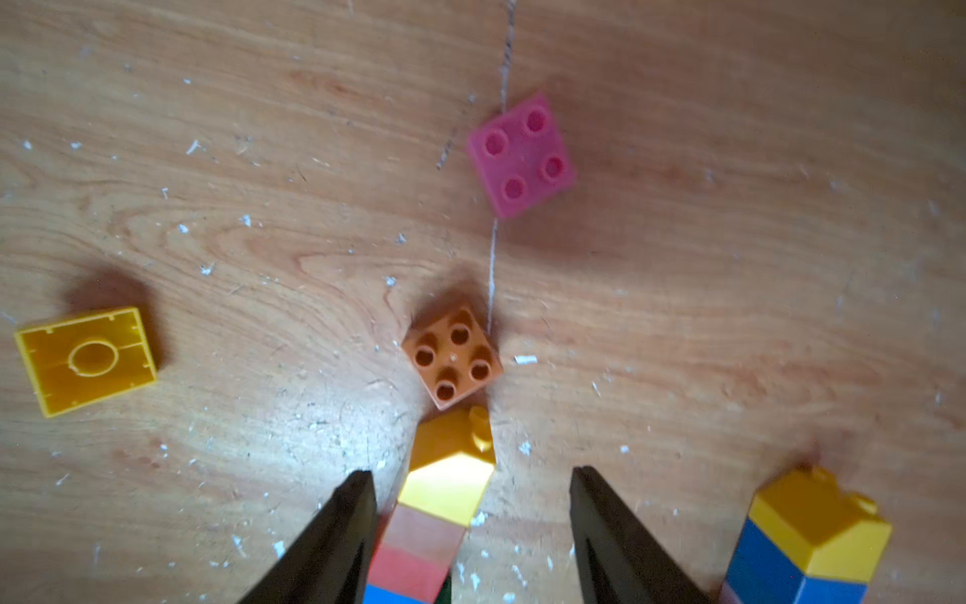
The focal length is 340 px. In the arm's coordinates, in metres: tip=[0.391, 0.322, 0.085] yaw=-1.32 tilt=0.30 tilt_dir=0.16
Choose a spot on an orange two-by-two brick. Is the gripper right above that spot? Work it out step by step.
Orange two-by-two brick: at (451, 359)
Spot straight below the gripper: (471, 382)
Offset right in the picture ≈ -0.009 m
Offset up in the picture ≈ 0.019 m
Picture right, in the arm's axes = (cos(yaw), sin(yaw)) = (cos(-1.32), sin(-1.32)) = (0.248, -0.969)
Picture up, in the arm's axes = (-sin(yaw), cos(yaw)) = (0.969, 0.248)
Move = offset right × picture right + offset up × picture up = -0.009 × (0.248, -0.969) + 0.019 × (0.969, 0.248) = (0.016, 0.013) m
Goal = tip + move = (0.391, 0.322) + (0.016, 0.013) = (0.407, 0.335) m
Length of the move = √(0.016² + 0.013²) = 0.021 m
Lined up (within 0.02 m)? 0.021 ≥ 0.02, so no
